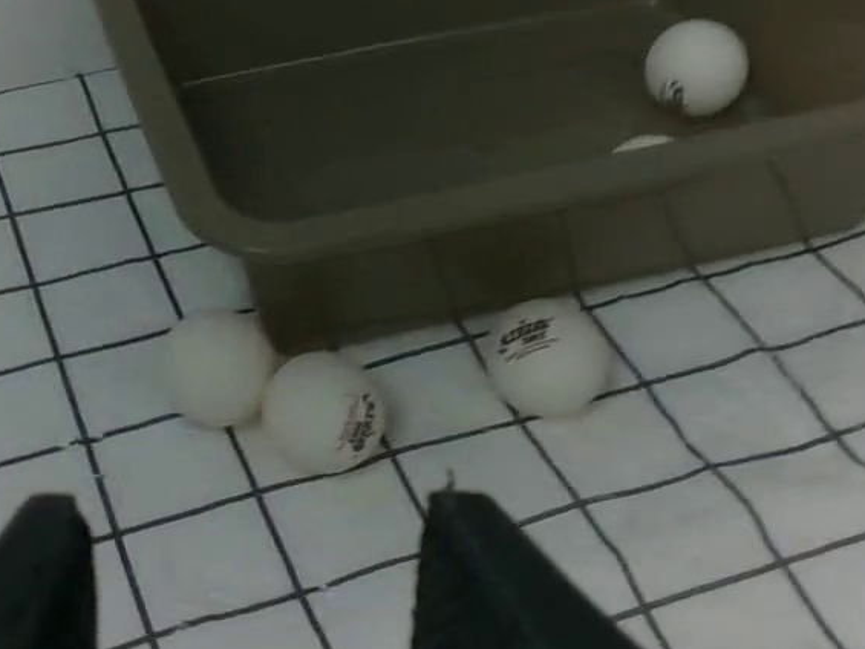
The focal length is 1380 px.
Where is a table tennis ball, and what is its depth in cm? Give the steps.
Location: (697, 58)
Opposite edges: (645, 68), (747, 68)
Apparent span = 747 - 645 = 102 px
True span ≈ 4.0 cm
Depth = focal length * true span / apparent span = 1380 * 4.0 / 102 = 54.1 cm
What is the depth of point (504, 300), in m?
0.494
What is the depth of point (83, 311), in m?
0.512
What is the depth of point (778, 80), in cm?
56.8
